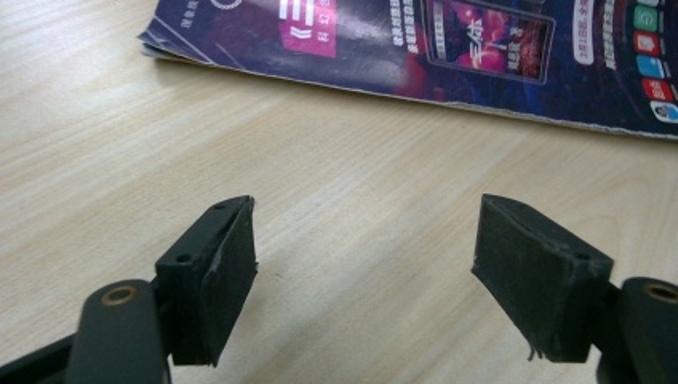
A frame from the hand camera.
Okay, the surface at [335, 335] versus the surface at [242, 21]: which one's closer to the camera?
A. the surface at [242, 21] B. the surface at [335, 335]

B.

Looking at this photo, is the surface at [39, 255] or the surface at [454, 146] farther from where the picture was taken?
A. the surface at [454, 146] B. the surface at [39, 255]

A.

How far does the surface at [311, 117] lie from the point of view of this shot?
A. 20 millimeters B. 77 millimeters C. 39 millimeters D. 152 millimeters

D.

